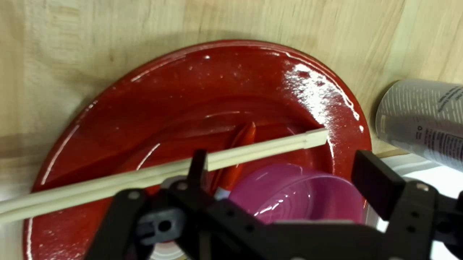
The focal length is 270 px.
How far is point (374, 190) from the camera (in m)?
0.14
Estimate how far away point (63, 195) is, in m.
0.14
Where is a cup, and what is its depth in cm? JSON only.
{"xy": [296, 194], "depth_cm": 23.4}
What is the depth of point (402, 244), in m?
0.07
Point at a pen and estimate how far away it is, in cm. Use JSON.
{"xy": [232, 177], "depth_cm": 19.5}
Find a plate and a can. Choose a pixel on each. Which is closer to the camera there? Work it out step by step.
Plate: at (202, 79), depth ≈ 15.9 cm
Can: at (423, 119), depth ≈ 20.7 cm
Depths: 15.9 < 20.7
Closer to the camera: plate
